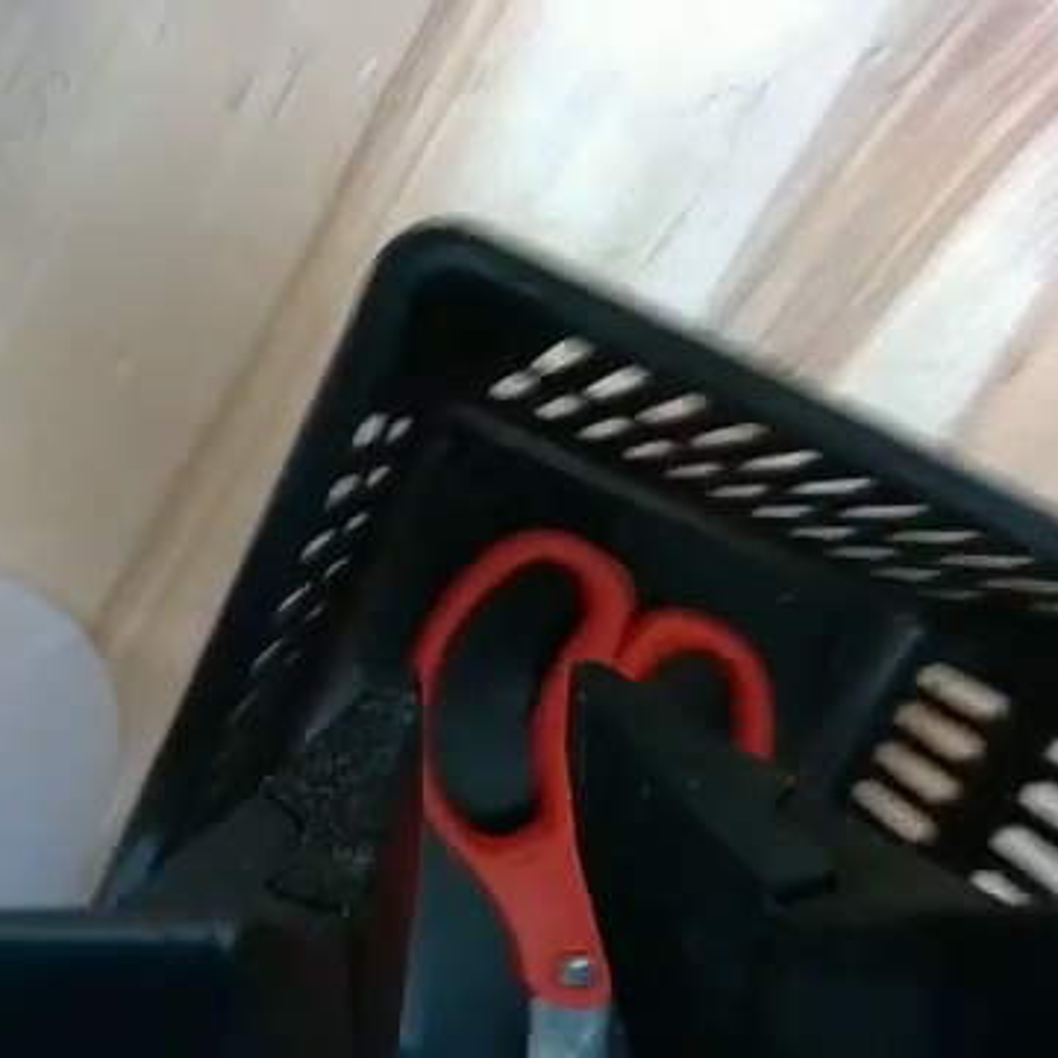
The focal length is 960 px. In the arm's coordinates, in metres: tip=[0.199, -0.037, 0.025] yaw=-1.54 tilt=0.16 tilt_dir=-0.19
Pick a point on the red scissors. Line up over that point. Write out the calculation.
Red scissors: at (539, 601)
Where the gripper would land: (467, 617)
Gap right in the image ~ 0.010 m
Gap up in the image ~ 0.003 m
Image right, in the arm's axes = (cos(yaw), sin(yaw)) = (cos(-1.54), sin(-1.54)) = (0.031, -1.000)
Image up, in the arm's axes = (-sin(yaw), cos(yaw)) = (1.000, 0.031)
Move = gap right * image right + gap up * image up = 0.010 * (0.031, -1.000) + 0.003 * (1.000, 0.031) = (0.003, -0.010) m
Target = tip + move = (0.199, -0.037) + (0.003, -0.010) = (0.202, -0.047) m
Distance to move = sqrt(0.003**2 + (-0.010)**2) = 0.010 m
Lined up before the move (within 0.02 m)? 0.010 < 0.02, so yes
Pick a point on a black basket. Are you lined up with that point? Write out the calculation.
Black basket: at (1050, 715)
Where the gripper would land: (467, 617)
Gap right in the image ~ 0.074 m
Gap up in the image ~ -0.007 m
Image right, in the arm's axes = (cos(yaw), sin(yaw)) = (cos(-1.54), sin(-1.54)) = (0.031, -1.000)
Image up, in the arm's axes = (-sin(yaw), cos(yaw)) = (1.000, 0.031)
Move = gap right * image right + gap up * image up = 0.074 * (0.031, -1.000) + (-0.007) * (1.000, 0.031) = (-0.005, -0.074) m
Target = tip + move = (0.199, -0.037) + (-0.005, -0.074) = (0.194, -0.111) m
Distance to move = sqrt((-0.005)**2 + (-0.074)**2) = 0.074 m
Lined up (within 0.02 m)? 0.074 >= 0.02, so no
